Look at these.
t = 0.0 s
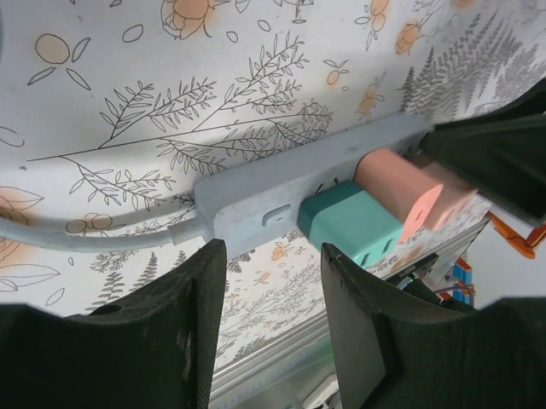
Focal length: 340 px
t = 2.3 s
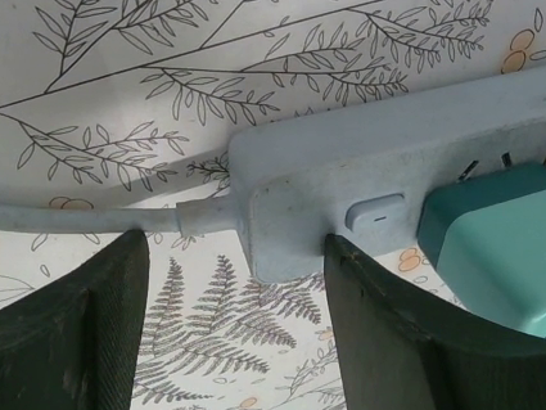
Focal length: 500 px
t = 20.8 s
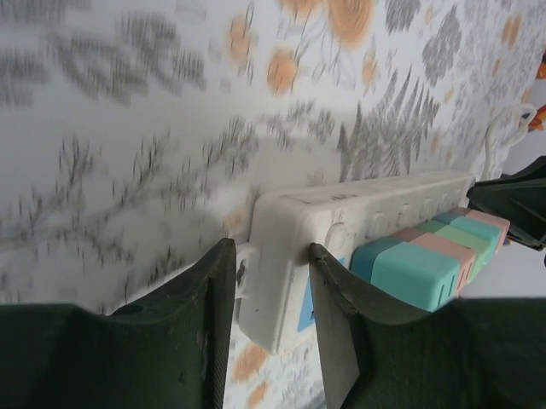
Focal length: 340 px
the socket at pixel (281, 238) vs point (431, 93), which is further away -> It would be point (431, 93).
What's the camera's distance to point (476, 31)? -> 30.5 centimetres or so.
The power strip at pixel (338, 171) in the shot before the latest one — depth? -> Somewhere near 13.7 centimetres.
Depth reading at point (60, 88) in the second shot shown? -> Approximately 11.9 centimetres.
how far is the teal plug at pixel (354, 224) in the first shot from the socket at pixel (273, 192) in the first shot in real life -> About 4.9 centimetres apart.
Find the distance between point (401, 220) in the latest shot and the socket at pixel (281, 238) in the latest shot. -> Roughly 11.5 centimetres in a straight line.
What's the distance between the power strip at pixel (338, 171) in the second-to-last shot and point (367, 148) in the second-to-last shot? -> Estimated: 1.1 centimetres.
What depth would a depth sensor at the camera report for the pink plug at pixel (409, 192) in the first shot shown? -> Its depth is about 18.2 centimetres.
